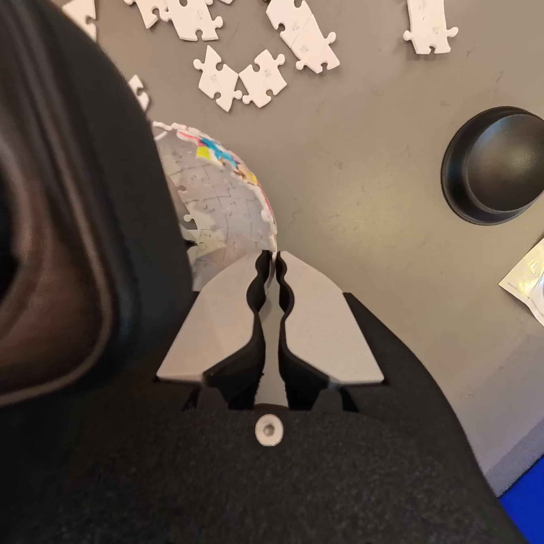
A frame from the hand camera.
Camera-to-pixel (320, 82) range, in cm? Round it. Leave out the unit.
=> 17
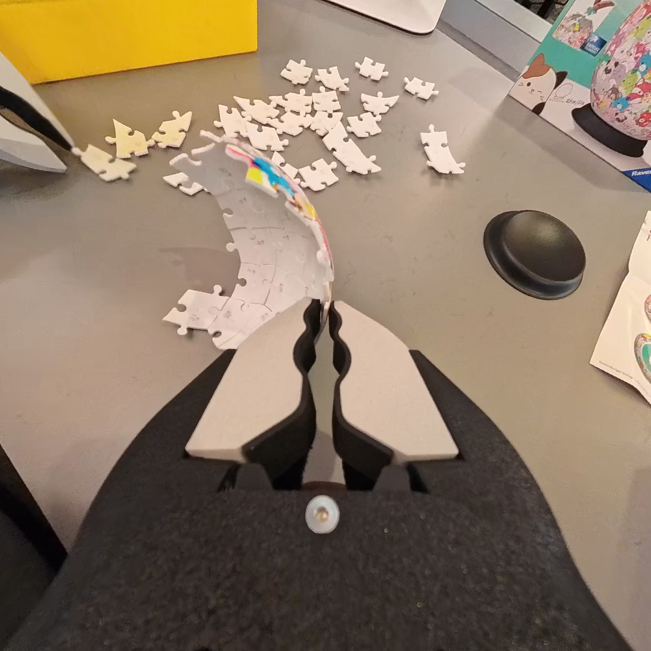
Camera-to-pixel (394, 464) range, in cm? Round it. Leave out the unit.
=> 6
